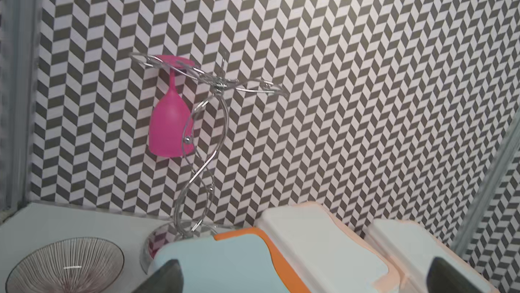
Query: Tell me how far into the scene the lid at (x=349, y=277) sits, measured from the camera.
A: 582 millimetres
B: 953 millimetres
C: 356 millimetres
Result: C
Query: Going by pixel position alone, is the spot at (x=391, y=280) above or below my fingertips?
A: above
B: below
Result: B
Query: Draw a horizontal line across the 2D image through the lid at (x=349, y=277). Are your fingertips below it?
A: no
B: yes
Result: A
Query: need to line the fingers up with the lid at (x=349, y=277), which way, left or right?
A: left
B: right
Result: B
